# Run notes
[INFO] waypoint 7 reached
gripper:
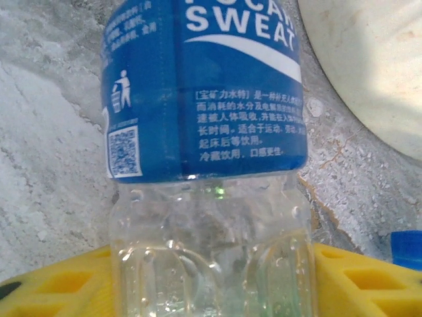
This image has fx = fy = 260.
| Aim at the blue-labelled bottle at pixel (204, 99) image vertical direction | up |
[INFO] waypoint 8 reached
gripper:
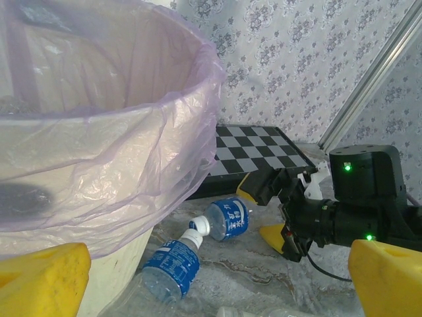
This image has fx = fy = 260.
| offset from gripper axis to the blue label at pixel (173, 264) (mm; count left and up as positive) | [+53, -176] |
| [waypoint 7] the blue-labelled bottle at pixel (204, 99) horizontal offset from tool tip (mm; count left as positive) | +4 |
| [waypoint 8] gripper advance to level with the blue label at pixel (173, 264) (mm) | 156 |
